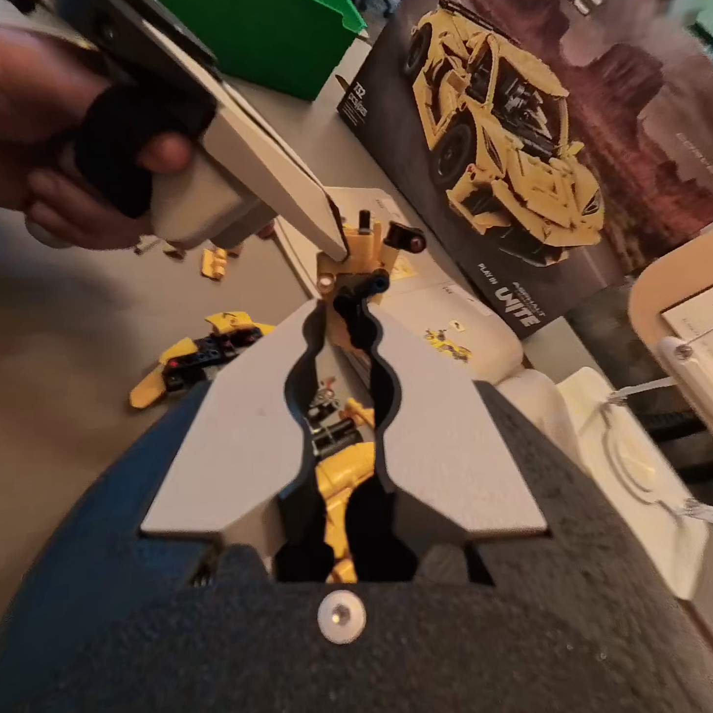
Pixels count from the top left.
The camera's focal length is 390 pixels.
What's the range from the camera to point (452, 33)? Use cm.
40.2 centimeters.

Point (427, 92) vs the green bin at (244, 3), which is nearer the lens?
The green bin at (244, 3).

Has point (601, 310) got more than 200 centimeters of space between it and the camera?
Yes

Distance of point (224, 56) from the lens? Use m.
It's roughly 0.399 meters from the lens.

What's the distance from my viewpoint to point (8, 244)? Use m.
Roughly 0.218 meters from the viewpoint.

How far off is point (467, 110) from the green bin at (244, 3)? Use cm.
It's about 24.2 centimeters.

